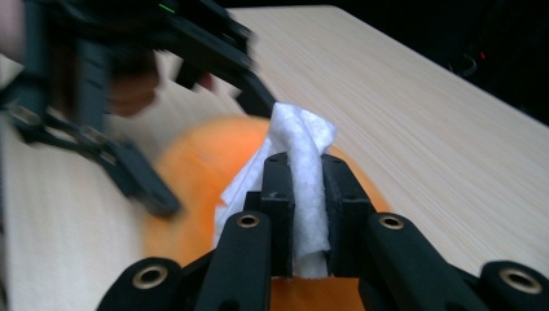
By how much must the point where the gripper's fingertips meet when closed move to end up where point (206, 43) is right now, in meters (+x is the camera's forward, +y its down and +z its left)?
(0.043, -0.069, 0.046)

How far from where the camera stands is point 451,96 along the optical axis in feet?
1.38

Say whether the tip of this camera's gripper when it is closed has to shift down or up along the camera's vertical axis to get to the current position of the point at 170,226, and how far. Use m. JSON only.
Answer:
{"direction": "down", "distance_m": 0.019}

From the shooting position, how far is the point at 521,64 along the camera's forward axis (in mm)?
1259

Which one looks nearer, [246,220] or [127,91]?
[246,220]

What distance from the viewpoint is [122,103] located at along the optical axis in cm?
18.2

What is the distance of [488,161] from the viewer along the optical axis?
0.32 metres

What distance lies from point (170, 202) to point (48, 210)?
14.9 cm

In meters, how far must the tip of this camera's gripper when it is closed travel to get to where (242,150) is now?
0.02

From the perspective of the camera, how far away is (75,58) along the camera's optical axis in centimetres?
13.8

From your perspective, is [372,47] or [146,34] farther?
[372,47]

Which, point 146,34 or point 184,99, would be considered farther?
point 184,99

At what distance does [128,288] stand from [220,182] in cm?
5.6

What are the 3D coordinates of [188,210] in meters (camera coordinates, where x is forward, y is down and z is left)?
(0.103, 0.020, 0.031)

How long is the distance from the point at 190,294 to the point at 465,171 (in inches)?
12.81

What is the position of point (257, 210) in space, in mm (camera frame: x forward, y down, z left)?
(75, 15, 5)

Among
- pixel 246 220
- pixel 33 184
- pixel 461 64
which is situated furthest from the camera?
pixel 461 64

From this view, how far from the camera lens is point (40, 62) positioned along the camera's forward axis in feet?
0.37

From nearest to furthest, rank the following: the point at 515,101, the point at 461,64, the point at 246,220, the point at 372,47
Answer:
1. the point at 246,220
2. the point at 372,47
3. the point at 515,101
4. the point at 461,64

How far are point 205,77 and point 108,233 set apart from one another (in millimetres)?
123

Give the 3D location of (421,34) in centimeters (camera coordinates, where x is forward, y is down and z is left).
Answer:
(139.1, -60.2, -73.2)

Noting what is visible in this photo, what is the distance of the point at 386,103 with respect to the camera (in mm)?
372

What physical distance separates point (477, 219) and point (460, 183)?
43mm

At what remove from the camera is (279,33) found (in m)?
0.48

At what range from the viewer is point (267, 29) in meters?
0.48

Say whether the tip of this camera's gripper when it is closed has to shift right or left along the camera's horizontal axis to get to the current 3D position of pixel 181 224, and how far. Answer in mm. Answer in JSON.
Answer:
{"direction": "left", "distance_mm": 42}

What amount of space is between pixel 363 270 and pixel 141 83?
0.17 m
